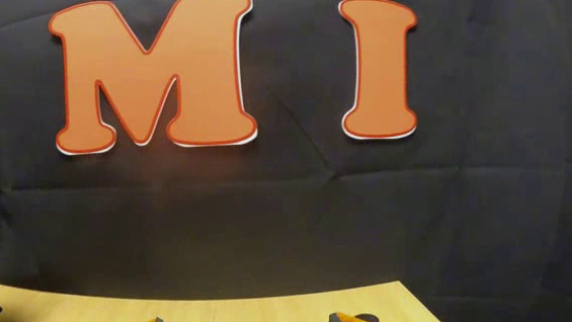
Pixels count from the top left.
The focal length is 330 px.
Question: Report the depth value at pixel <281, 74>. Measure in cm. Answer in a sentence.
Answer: The distance from the camera to pixel <281, 74> is 52.5 cm.

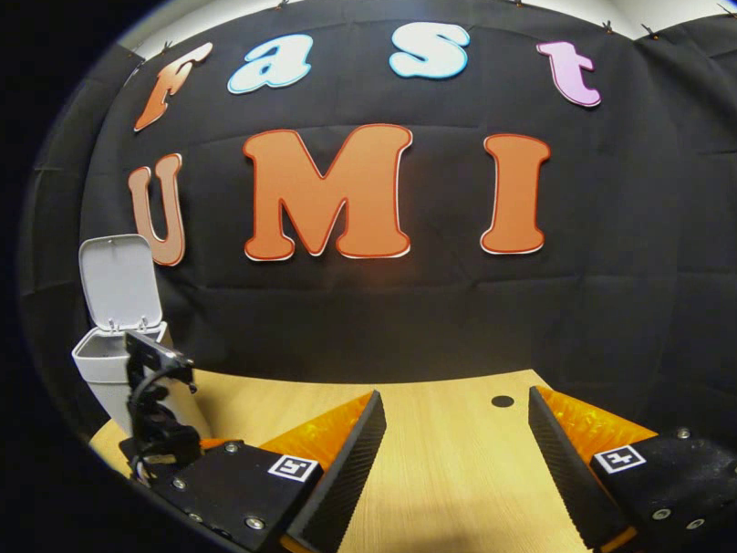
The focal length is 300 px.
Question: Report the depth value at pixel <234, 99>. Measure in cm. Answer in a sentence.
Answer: The distance from the camera to pixel <234, 99> is 53.9 cm.

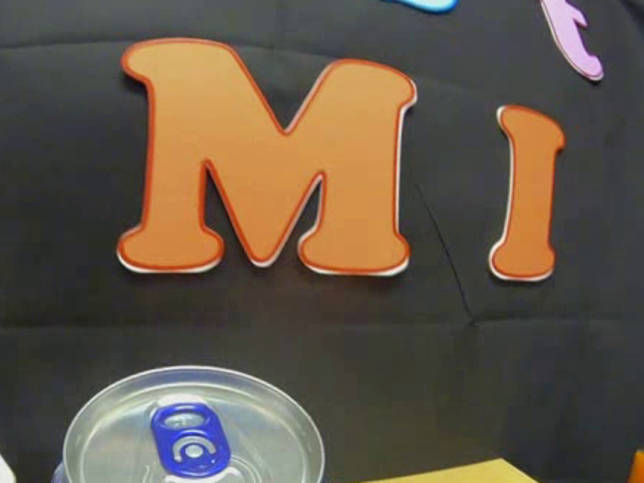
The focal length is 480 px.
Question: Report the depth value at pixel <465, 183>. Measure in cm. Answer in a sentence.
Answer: The distance from the camera to pixel <465, 183> is 64.8 cm.

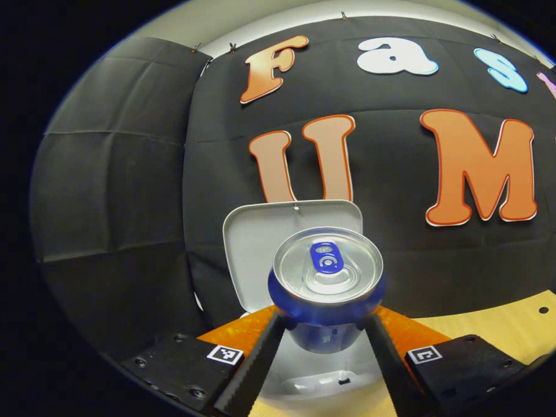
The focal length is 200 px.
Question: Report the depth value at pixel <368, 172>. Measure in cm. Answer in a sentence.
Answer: The distance from the camera to pixel <368, 172> is 42.1 cm.

